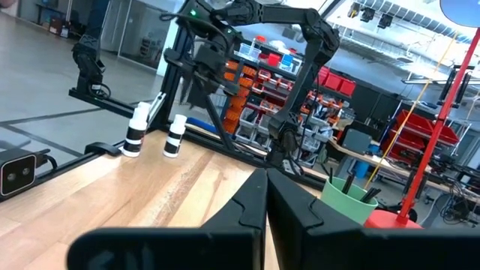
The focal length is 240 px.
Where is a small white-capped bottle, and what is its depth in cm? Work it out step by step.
Position in the image: (177, 127)
Endpoints: (169, 157), (181, 114)
Span in the image = sqrt((181 - 169)**2 + (157 - 114)**2) = 45 px
Physical span ~ 10.5 cm
Distance = focal length * physical span / span in the image = 240 * 10.5 / 45 = 56.0 cm
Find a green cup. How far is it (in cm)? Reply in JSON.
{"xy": [346, 202], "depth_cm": 37.2}
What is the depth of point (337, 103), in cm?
214.4
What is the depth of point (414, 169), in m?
2.296
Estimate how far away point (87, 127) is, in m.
2.452
